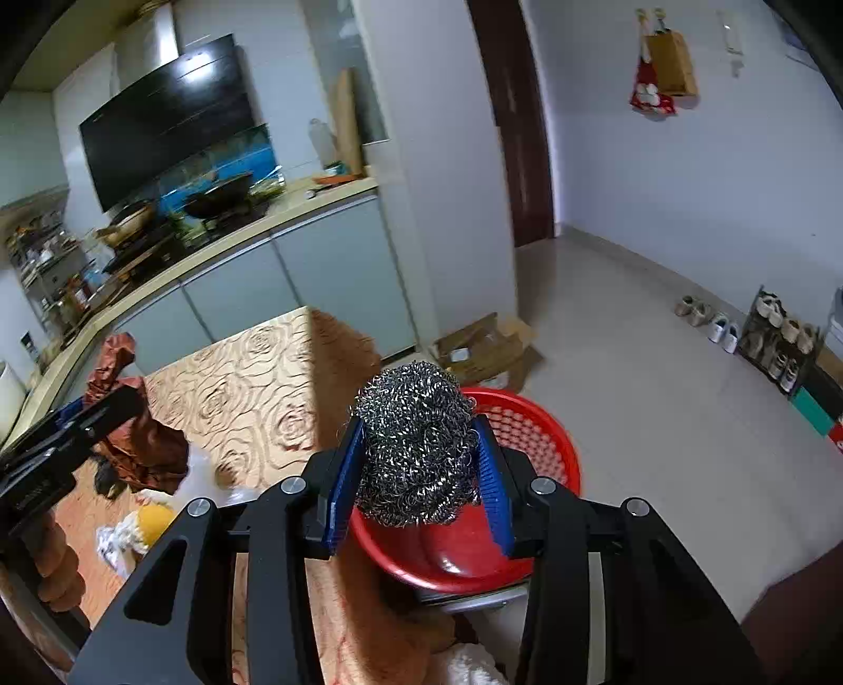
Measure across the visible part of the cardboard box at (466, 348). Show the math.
Physical span ~ 30.1 cm
Endpoints: (434, 344), (524, 355)
Span in the image = sqrt((524 - 434)**2 + (355 - 344)**2) = 91 px
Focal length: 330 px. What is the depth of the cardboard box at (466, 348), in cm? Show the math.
Depth = focal length * physical span / span in the image = 330 * 30.1 / 91 = 109.2 cm
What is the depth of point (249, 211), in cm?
107.7
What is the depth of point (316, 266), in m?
1.045
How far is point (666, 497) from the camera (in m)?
0.684
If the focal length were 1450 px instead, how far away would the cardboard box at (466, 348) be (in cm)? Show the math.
Depth = focal length * physical span / span in the image = 1450 * 30.1 / 91 = 479.6 cm
